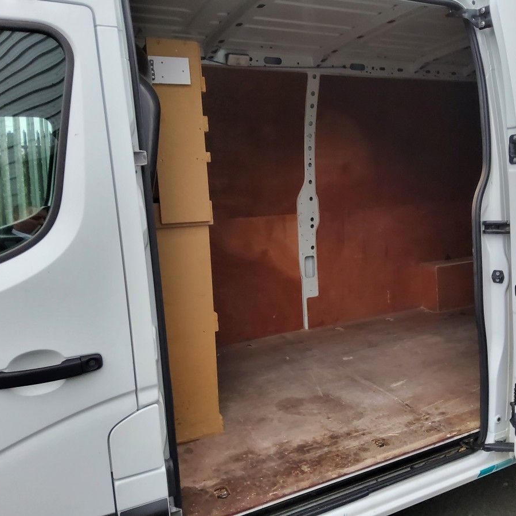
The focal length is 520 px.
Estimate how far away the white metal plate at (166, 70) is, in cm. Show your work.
Opposite edges: (150, 70), (190, 71)
Physical size ≈ 15.0 cm
Size in pixels = √((190 − 150)² + (71 − 70)²) = 40 px
Distance = focal length × physical size ÷ size in pixels = 520 × 15.0 ÷ 40 = 195.0 cm
